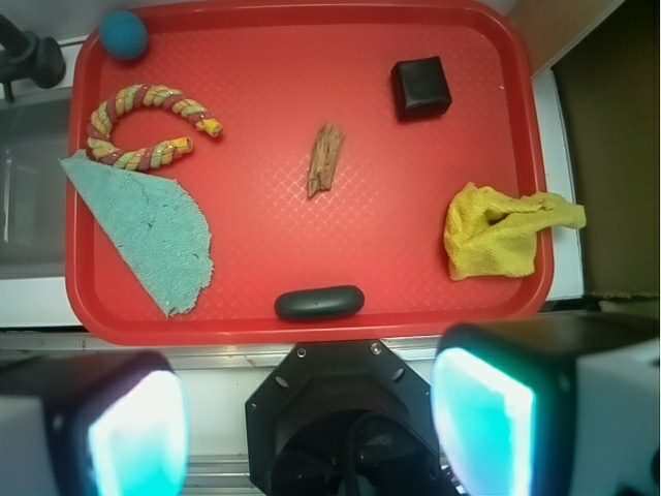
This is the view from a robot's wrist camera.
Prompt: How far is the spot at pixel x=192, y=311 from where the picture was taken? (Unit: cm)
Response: ~30.4 centimeters.

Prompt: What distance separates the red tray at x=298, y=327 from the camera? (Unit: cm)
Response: ~29.0 centimeters.

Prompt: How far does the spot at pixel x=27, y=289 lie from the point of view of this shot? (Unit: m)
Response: ~0.316 meters.

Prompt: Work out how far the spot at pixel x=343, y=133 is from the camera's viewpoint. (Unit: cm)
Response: ~31.5 centimeters.

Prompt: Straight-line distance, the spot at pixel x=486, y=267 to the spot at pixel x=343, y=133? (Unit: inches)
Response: ~7.0 inches.

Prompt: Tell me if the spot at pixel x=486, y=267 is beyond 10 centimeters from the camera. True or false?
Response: True.

